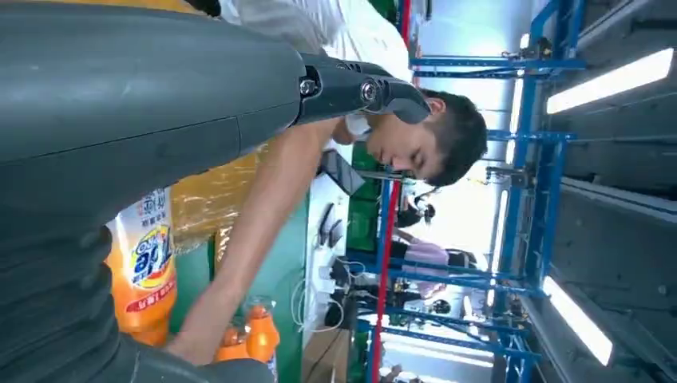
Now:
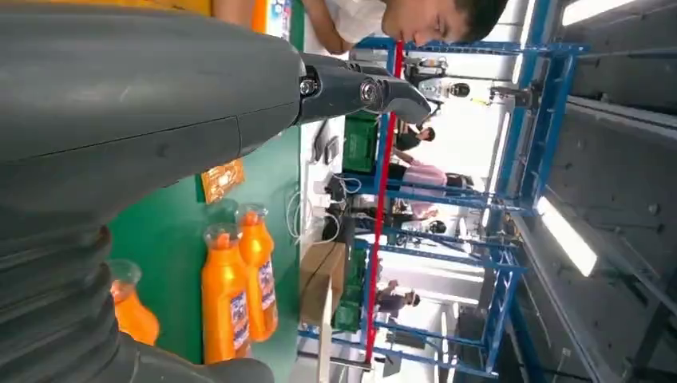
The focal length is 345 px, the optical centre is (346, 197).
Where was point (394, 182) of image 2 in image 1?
[396, 260]
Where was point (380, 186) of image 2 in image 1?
[382, 264]
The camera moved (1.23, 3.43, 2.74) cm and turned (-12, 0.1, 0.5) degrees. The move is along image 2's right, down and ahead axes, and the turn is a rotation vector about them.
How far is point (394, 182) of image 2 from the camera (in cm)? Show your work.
In image 1: (396, 260)
Lens distortion: small
Corrected for the turn = (396, 260) rotated by (12, -0.1, -0.5) degrees = (395, 187)
Parallax in y = 187 − 182 = 5 px, too small to triangulate
Estimated depth ≈ 206.8 cm
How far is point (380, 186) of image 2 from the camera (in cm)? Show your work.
In image 1: (382, 264)
Lens distortion: small
Corrected for the turn = (382, 264) rotated by (12, -0.1, -0.5) degrees = (381, 191)
Parallax in y = 191 − 186 = 5 px, too small to triangulate
Estimated depth ≈ 190.4 cm
